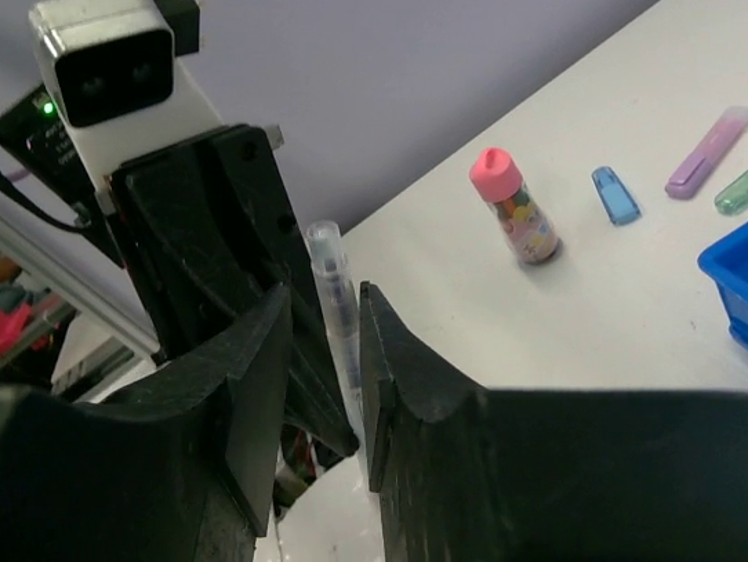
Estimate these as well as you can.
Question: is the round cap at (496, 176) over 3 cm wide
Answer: yes

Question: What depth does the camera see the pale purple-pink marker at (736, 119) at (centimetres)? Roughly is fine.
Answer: approx. 52 cm

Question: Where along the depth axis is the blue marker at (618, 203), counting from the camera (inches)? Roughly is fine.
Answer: approx. 21 in

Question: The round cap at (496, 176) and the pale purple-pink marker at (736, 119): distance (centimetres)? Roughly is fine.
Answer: approx. 25 cm

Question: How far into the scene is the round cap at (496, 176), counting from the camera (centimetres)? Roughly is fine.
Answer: approx. 48 cm

